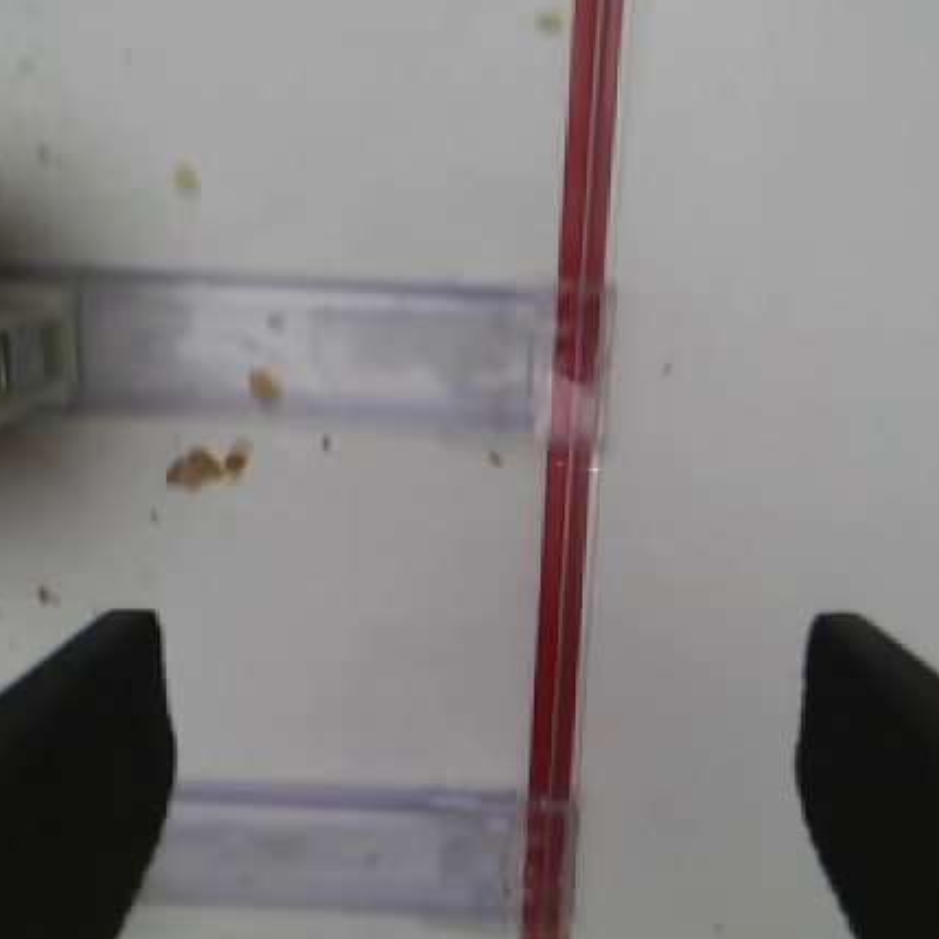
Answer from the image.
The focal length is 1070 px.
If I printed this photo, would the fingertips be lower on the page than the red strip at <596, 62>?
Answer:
Yes
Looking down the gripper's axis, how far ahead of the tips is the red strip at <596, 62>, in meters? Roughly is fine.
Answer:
0.14 m
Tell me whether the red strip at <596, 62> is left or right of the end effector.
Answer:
Right
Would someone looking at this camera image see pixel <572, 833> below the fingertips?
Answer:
Yes
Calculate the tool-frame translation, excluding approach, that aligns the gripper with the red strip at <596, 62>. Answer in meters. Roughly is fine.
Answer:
Right 0.02 m and up 0.06 m
